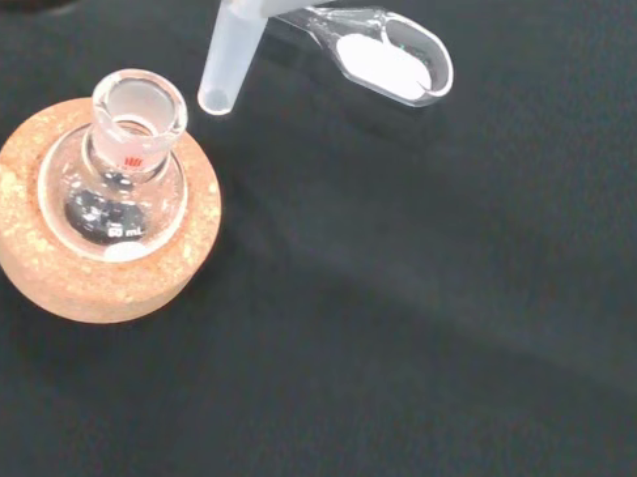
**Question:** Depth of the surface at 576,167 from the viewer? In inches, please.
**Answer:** 16.0

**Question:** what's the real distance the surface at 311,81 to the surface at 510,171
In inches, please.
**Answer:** 4.2

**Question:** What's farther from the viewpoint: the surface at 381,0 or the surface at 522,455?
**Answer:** surface at 381,0

